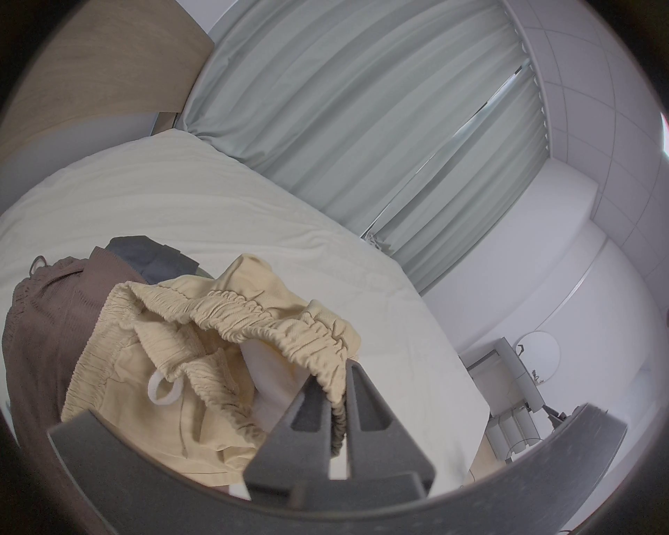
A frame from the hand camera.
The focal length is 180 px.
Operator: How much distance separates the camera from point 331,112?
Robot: 80.1 cm
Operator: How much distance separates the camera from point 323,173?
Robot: 103.6 cm
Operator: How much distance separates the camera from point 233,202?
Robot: 51.7 cm
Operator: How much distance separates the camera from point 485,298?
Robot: 175.3 cm
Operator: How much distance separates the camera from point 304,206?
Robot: 100.8 cm
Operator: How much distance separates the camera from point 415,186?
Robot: 121.6 cm
